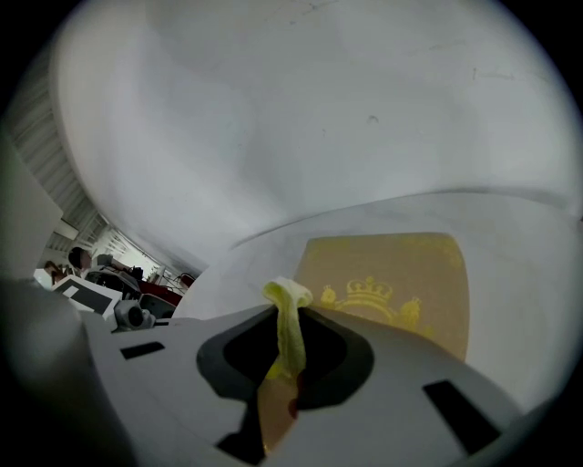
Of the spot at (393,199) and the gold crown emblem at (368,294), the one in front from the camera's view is the gold crown emblem at (368,294).
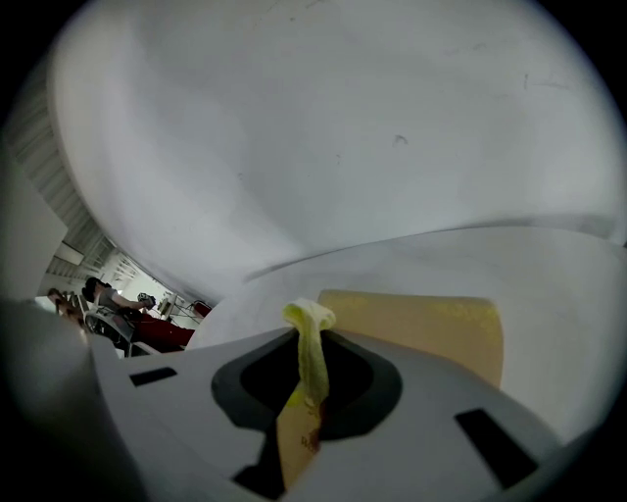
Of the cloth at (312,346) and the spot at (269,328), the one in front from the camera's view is the cloth at (312,346).
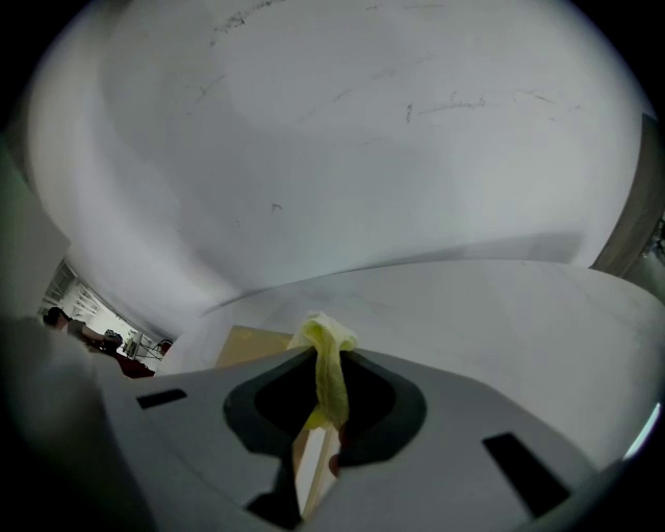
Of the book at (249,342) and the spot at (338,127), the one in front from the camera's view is the spot at (338,127).
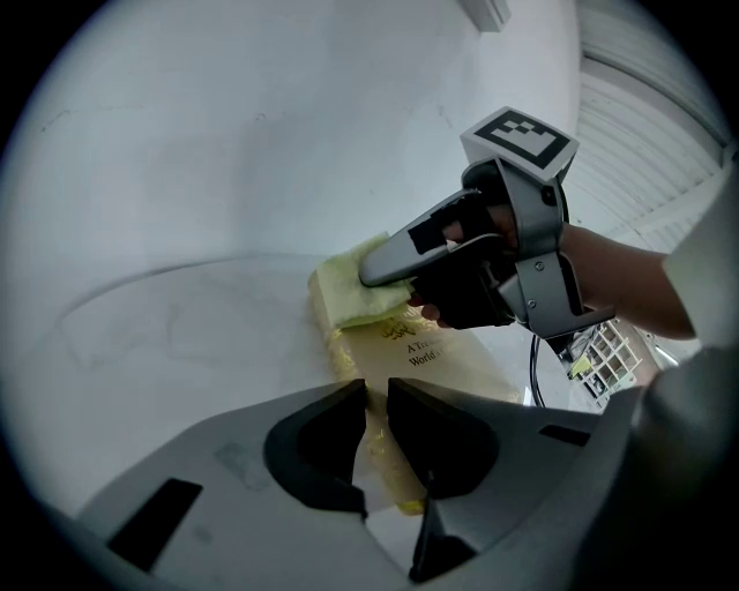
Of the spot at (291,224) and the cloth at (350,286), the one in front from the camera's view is the cloth at (350,286).
